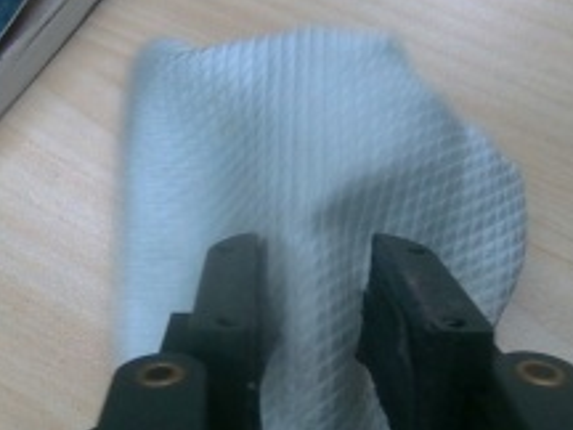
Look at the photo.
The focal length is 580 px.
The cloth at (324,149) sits 12.1 centimetres from the camera.
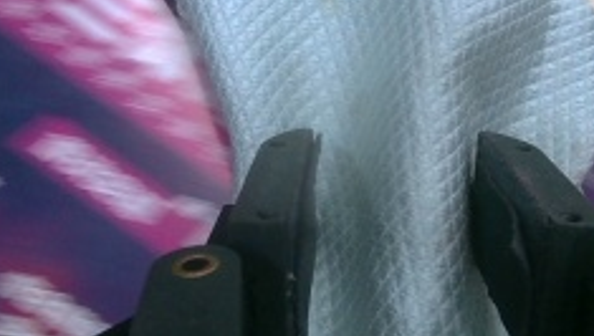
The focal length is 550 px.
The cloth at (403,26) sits 9.9 centimetres from the camera.
